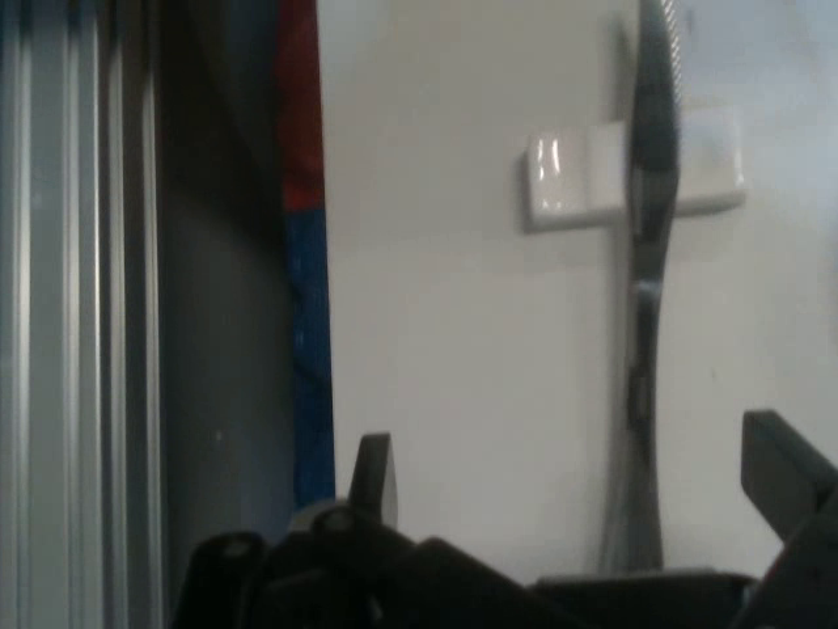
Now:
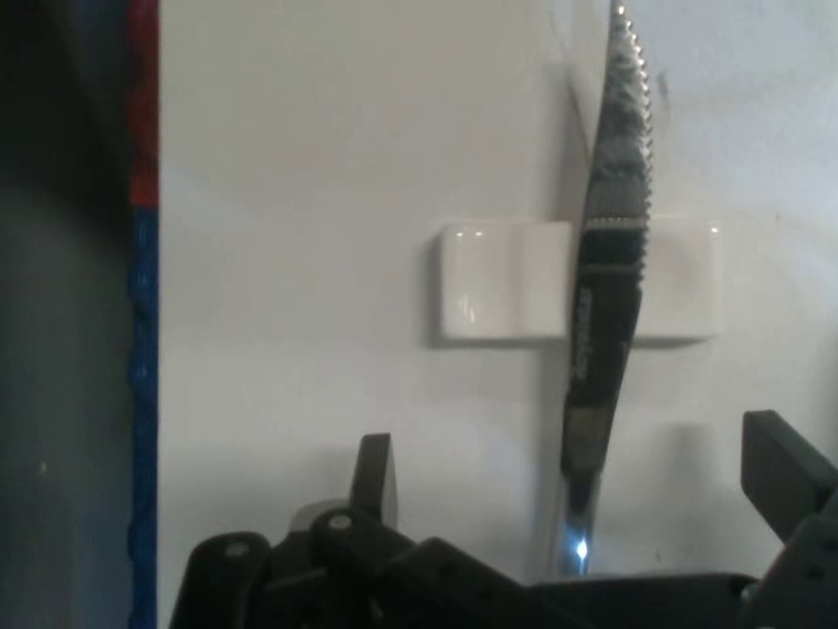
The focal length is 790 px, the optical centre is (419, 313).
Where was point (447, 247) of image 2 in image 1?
[532, 155]
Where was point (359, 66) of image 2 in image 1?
[460, 34]
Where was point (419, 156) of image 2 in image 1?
[508, 94]
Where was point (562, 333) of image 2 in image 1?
[622, 204]
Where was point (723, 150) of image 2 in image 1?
[742, 62]
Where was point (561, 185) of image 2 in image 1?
[617, 102]
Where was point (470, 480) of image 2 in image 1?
[559, 329]
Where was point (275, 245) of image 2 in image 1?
[405, 170]
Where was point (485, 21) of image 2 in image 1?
out of view
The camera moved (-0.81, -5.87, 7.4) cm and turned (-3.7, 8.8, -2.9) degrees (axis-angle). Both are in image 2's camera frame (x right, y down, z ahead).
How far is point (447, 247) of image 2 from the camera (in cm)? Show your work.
Match in image 1: (532, 155)
Lens distortion: small
Corrected for the turn = (532, 155) rotated by (3.7, -8.8, 2.9) degrees = (420, 106)
Shift in y = 106 - 247 = -141 px
Pixels from centre = 106 - 313 = -207 px
Depth = (focal length * move down - pixels from centre * move ahead) / shift = (790 * (-5.87) - (-207) * 7.4) / (-141) = (-4637.3 - (-1531.8)) / (-141) = -3105.5 / (-141) = 22.0 cm
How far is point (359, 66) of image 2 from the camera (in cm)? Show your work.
Match in image 1: (460, 34)
Lens distortion: small
Corrected for the turn = (460, 34) rotated by (3.7, -8.8, 2.9) degrees = (354, -26)
Shift in y = -26 - 66 = -92 px
Pixels from centre = -26 - 313 = -339 px
Depth = (focal length * move down - pixels from centre * move ahead) / shift = (790 * (-5.87) - (-339) * 7.4) / (-92) = (-4637.3 - (-2508.6)) / (-92) = -2128.7 / (-92) = 23.1 cm
